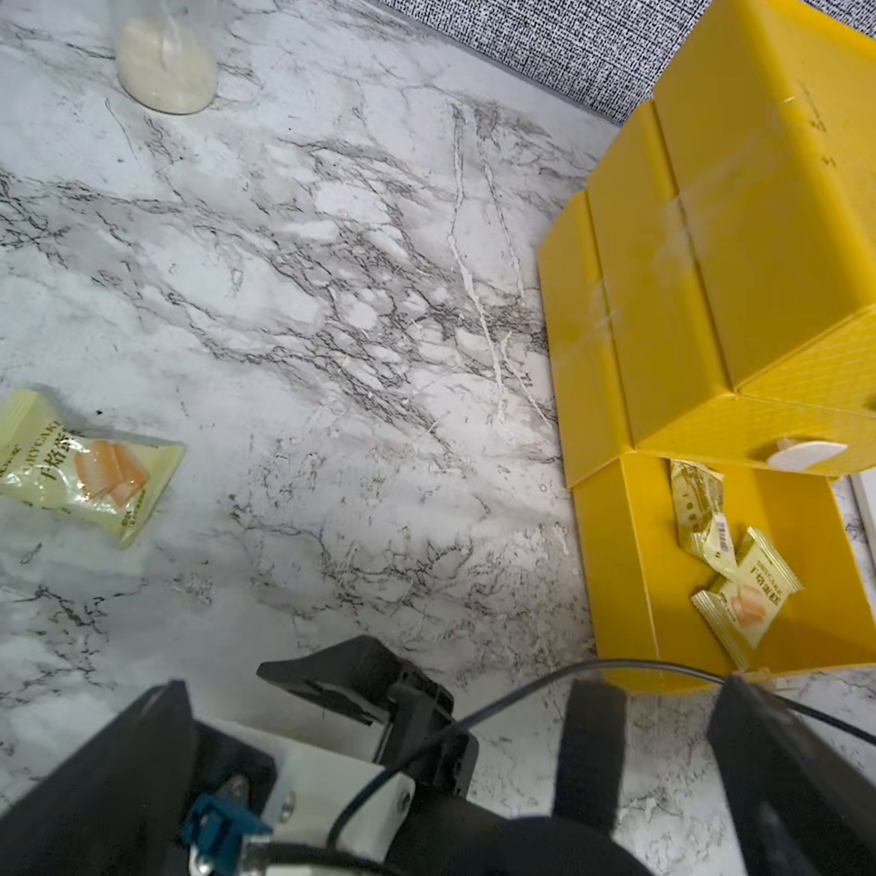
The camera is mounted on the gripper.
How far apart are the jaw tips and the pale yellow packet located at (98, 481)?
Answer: 23.7 cm.
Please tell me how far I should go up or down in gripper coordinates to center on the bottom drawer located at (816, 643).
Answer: Down 23.6 cm.
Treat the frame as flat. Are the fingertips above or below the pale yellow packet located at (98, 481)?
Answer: Below.
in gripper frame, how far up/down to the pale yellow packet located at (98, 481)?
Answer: Down 6.5 cm.
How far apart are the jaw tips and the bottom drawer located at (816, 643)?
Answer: 41.3 cm.
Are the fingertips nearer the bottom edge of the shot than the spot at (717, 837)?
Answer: No.
